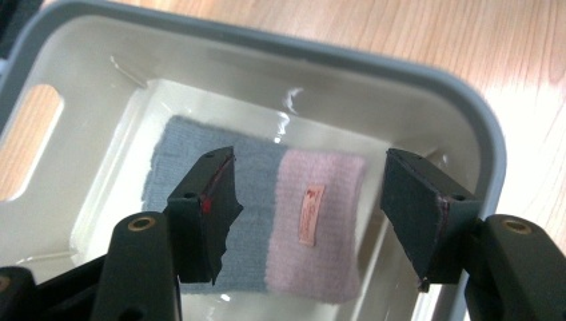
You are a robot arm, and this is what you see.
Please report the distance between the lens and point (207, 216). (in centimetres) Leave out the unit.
7.6

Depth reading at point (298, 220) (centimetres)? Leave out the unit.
16.1

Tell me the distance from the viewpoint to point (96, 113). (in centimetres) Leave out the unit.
23.3

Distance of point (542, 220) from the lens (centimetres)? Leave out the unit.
17.1

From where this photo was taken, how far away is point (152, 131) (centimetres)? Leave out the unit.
24.5

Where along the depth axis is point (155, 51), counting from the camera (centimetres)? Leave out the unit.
19.9

